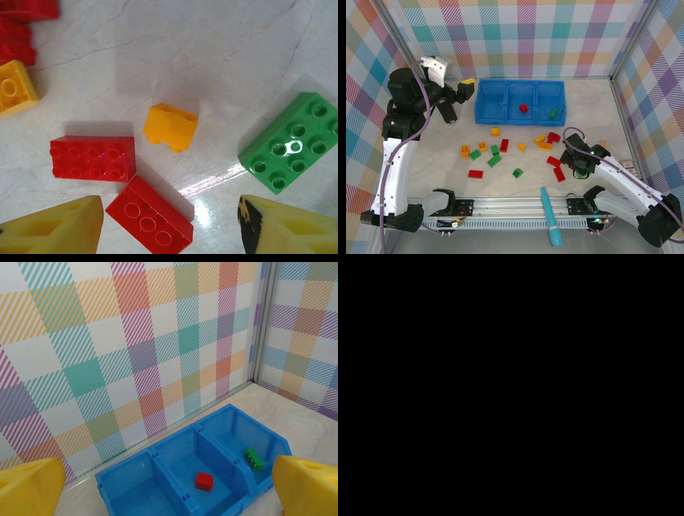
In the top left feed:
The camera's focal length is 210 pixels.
Operator: Whats the length of the legos at (92, 157)
No need to be exact.
Robot: In the real world, the longest dimension of the legos at (92, 157) is about 65 mm.
Operator: Quick check: width of the legos at (92, 157)? No need to be exact.
Robot: Side to side, the width of the legos at (92, 157) is about 33 mm.
Operator: Depth of the legos at (92, 157) from the viewer? No need to be exact.
Robot: From the viewpoint of this photo, the legos at (92, 157) is 155 mm away.
